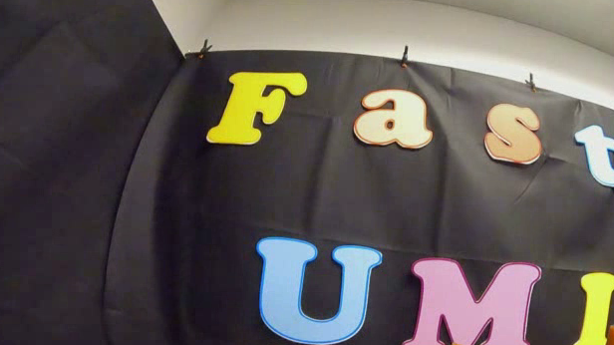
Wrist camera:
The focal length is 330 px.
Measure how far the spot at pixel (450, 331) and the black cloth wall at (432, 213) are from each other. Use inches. 14.3 in.
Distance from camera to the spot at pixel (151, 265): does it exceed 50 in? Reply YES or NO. NO.
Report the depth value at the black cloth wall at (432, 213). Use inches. 31.1 in.
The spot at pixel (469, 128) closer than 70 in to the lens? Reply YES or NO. YES.
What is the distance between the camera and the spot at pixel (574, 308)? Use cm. 56.6 cm.
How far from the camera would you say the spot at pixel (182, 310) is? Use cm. 84.6 cm.
